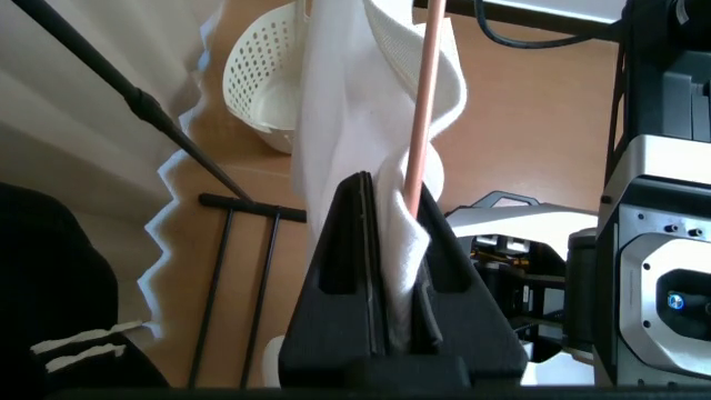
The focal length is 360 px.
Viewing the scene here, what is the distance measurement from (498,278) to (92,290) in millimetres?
998

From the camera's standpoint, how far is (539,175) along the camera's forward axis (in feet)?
4.29

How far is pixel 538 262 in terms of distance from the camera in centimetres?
109.2

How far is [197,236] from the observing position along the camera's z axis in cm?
122.3

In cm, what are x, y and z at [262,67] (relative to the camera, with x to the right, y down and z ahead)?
(-30.9, -46.0, 123.3)

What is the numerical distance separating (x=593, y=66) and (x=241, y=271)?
5.061 feet

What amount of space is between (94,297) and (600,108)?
5.399 ft

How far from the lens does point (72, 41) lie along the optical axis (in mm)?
340

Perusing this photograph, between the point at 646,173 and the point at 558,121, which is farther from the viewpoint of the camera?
the point at 558,121

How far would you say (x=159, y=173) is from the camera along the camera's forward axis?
1.20 metres

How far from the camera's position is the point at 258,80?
126.0cm

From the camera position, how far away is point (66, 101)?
0.71 meters

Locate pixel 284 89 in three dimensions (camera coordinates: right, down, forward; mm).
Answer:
(-252, -415, 1337)

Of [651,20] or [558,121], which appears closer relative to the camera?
[651,20]

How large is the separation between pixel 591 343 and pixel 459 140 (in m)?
0.97

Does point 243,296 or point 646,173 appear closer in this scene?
point 646,173

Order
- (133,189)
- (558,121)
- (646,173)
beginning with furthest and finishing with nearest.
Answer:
(558,121)
(133,189)
(646,173)

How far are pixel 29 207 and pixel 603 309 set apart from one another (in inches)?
29.28

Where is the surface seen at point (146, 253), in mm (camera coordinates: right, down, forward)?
(-655, 169, 1132)

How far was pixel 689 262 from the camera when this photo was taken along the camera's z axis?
38.8 cm

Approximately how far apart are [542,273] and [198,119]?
1.28 metres

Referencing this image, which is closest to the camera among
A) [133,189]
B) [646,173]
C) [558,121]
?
[646,173]

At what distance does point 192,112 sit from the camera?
1327 millimetres
